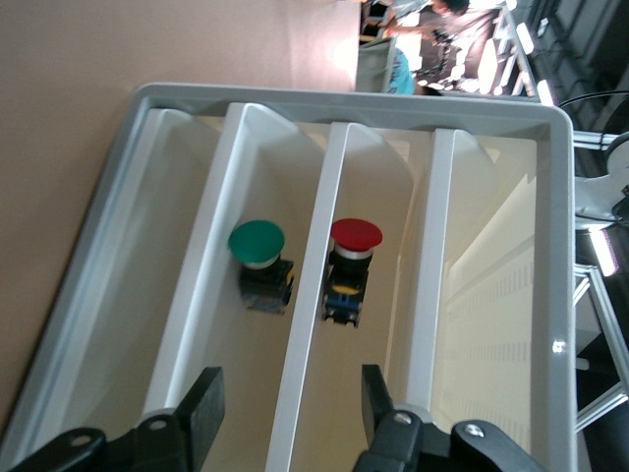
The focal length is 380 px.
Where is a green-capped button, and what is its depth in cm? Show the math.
Position in the image: (257, 243)
Endpoints: (239, 260), (275, 224)
Apparent size = √((275 - 239)² + (260 - 224)²) = 51 px
True size ≈ 3.7 cm
Distance from the camera = focal length × true size / apparent size = 380 × 3.7 / 51 = 27.6 cm
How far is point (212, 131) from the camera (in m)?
0.29
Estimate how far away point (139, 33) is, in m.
0.27
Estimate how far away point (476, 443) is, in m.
0.10
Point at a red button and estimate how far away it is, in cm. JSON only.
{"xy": [357, 235], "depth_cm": 26.6}
